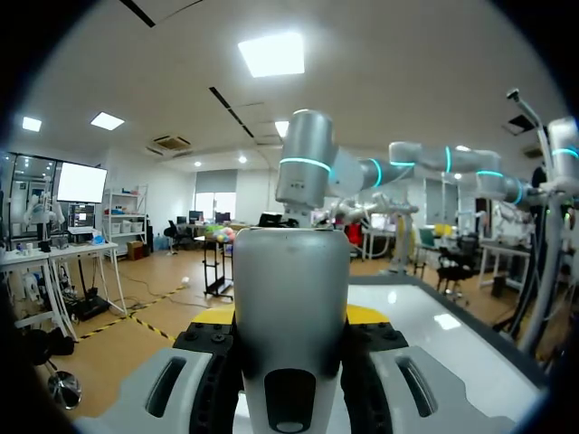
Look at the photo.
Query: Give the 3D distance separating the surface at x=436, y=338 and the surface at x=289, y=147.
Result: 0.52 m
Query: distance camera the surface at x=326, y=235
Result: 0.08 m
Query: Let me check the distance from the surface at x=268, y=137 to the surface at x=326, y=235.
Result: 4.01 m
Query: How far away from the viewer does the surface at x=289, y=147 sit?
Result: 0.33 m
